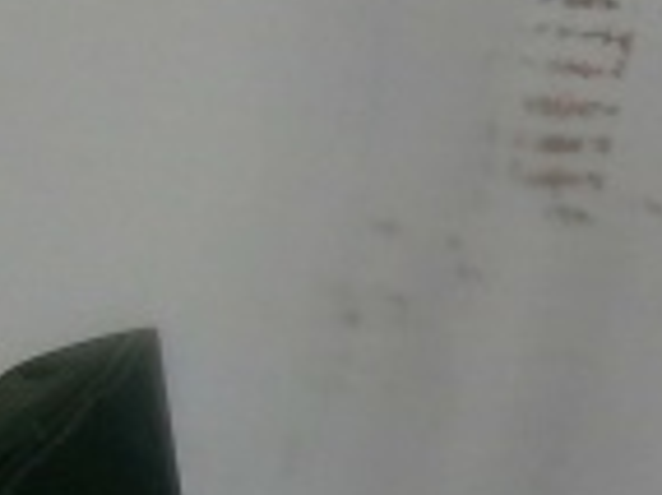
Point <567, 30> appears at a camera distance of 308 mm.
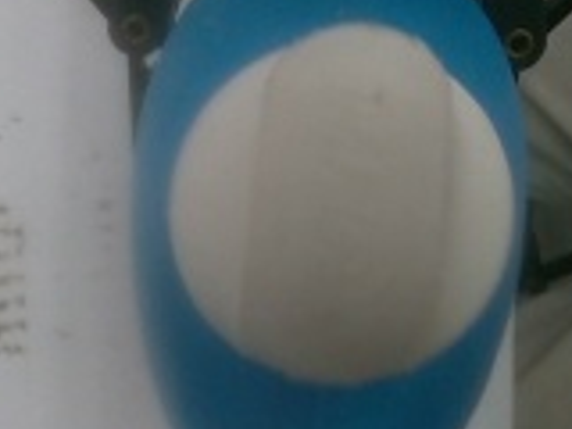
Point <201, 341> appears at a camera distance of 83 mm.
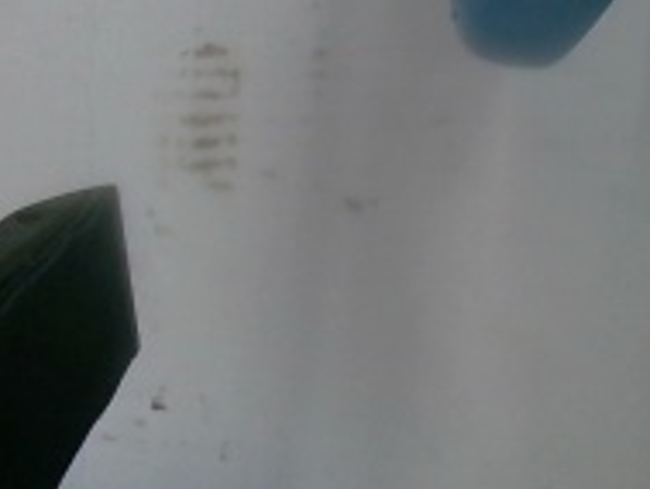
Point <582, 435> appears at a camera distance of 351 mm.
